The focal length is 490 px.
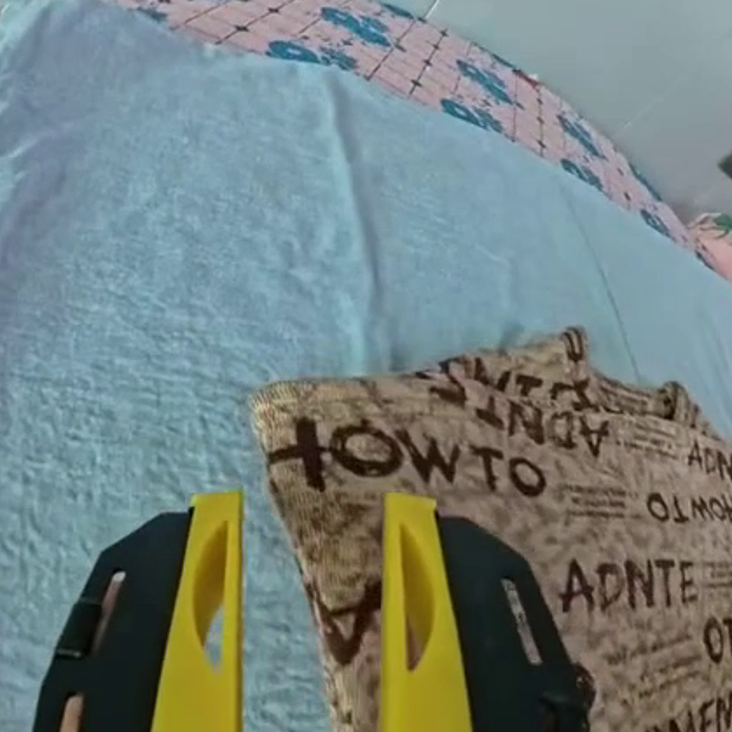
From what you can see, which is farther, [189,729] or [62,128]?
[62,128]

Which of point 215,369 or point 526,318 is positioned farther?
point 526,318

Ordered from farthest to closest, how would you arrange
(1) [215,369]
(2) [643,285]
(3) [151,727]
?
(2) [643,285]
(1) [215,369]
(3) [151,727]

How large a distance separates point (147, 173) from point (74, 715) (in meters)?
0.36

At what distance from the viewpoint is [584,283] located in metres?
0.56

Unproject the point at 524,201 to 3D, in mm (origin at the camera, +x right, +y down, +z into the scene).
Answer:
(189, -202, 584)

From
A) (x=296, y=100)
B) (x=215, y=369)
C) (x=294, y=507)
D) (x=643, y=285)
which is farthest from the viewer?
(x=643, y=285)

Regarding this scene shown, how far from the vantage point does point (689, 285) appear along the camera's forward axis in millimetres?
797

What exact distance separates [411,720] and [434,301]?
14.35 inches

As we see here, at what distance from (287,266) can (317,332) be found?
56 mm

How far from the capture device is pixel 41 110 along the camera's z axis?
30.5cm

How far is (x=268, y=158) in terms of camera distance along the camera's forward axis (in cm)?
40.0

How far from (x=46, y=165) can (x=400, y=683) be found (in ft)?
1.21

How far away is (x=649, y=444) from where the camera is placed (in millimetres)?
450

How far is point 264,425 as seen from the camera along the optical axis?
231 millimetres

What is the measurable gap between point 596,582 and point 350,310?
0.26 m

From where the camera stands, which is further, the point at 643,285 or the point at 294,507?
the point at 643,285

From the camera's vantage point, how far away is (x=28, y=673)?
160mm

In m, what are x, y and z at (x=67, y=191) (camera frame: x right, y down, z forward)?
(-0.191, -0.129, 0.293)

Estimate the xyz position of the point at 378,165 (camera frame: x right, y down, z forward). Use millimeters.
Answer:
(15, -191, 466)

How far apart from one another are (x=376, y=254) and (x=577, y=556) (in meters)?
0.27

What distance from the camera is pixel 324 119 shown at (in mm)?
464

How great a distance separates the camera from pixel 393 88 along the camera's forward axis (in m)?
0.59
